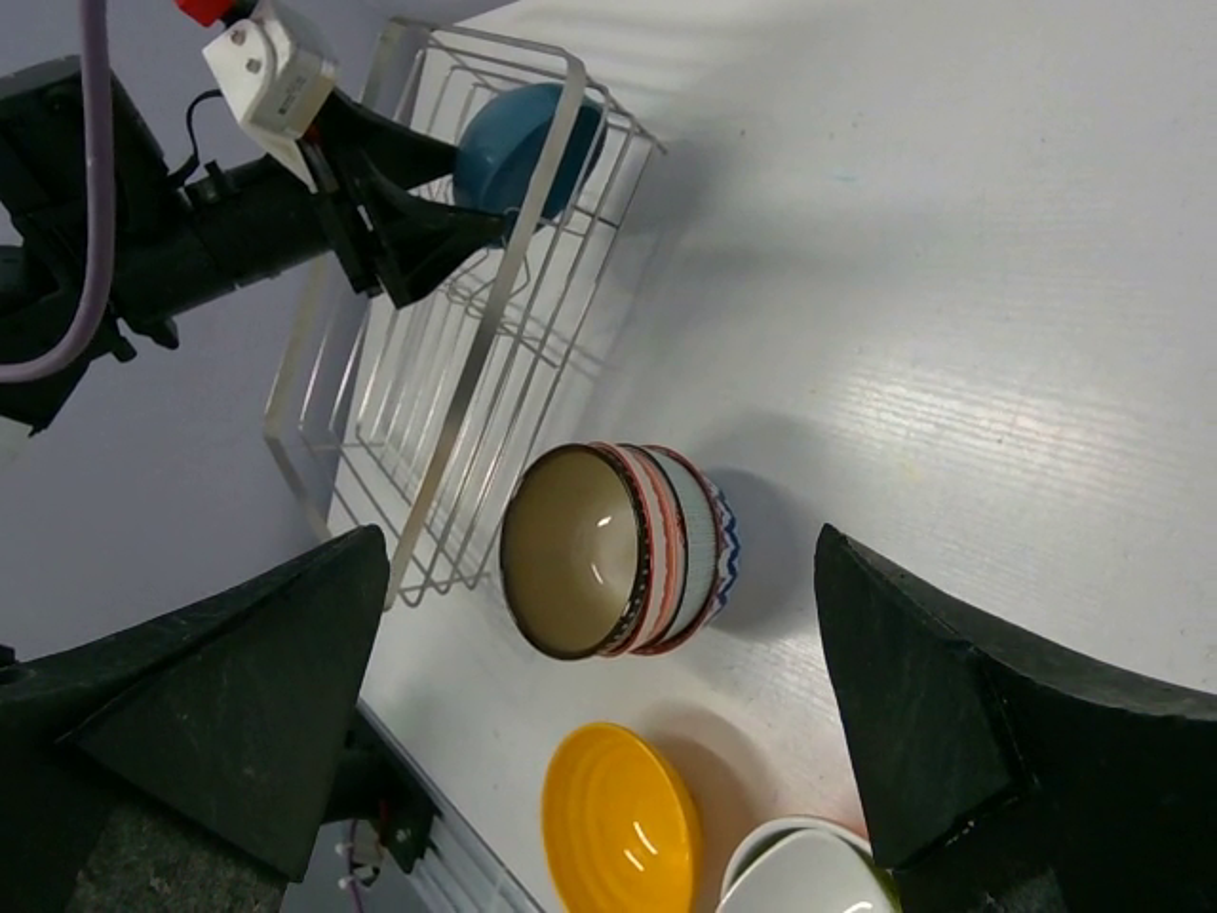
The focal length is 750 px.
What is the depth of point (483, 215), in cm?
44.2
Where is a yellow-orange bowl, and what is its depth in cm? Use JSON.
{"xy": [618, 813], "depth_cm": 46.2}
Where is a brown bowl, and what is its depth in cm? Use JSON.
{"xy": [577, 541], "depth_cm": 43.8}
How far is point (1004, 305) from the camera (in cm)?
34.9
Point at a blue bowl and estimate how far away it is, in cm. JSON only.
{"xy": [501, 143], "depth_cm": 44.0}
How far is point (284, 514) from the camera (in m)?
0.892
